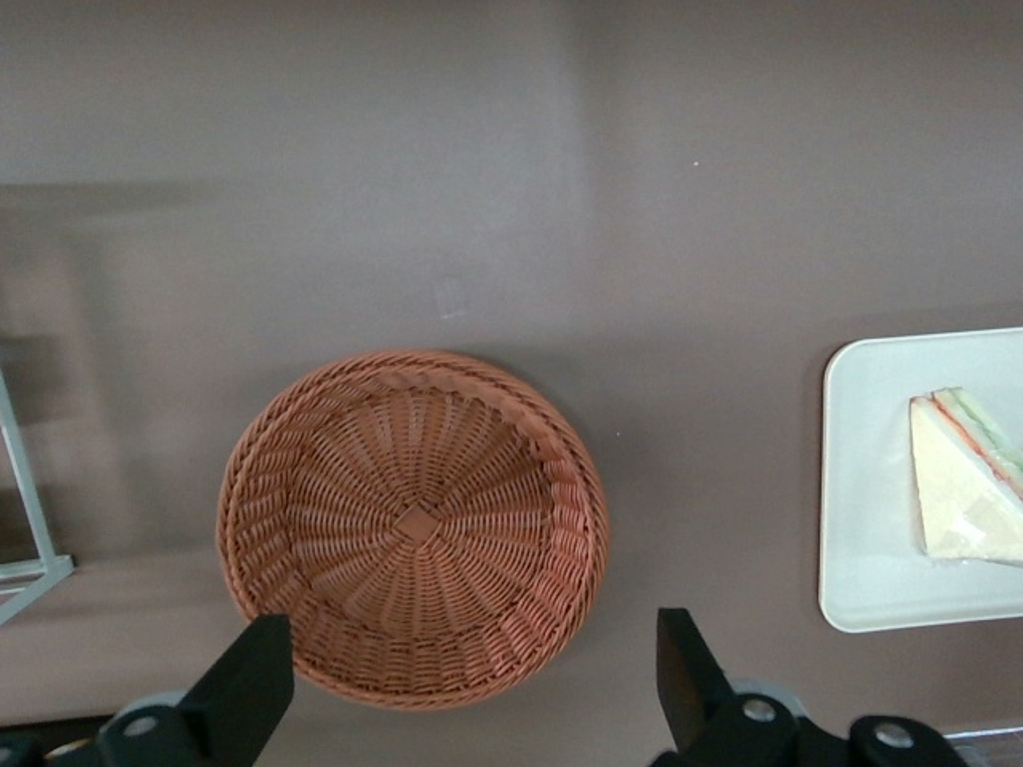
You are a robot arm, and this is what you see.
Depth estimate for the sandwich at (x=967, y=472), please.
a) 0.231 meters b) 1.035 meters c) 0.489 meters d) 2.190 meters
c
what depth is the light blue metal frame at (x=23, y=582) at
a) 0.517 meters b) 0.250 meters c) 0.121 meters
a
